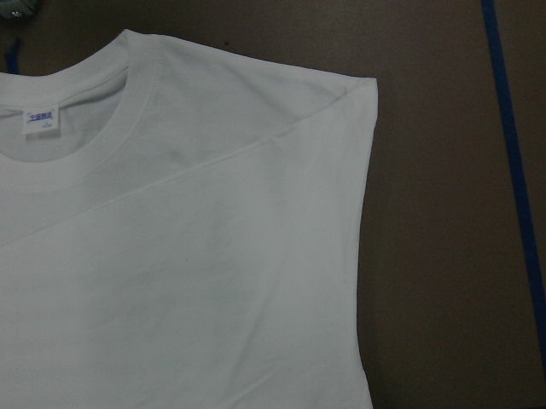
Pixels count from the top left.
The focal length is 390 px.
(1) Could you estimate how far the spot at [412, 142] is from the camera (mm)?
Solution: 312 millimetres
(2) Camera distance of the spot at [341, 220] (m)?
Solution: 0.306 metres
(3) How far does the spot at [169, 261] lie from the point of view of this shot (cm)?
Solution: 31.3 centimetres
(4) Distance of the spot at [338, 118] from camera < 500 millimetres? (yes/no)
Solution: Yes
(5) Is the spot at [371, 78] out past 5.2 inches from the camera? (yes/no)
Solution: Yes
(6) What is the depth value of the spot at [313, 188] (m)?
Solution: 0.310 metres
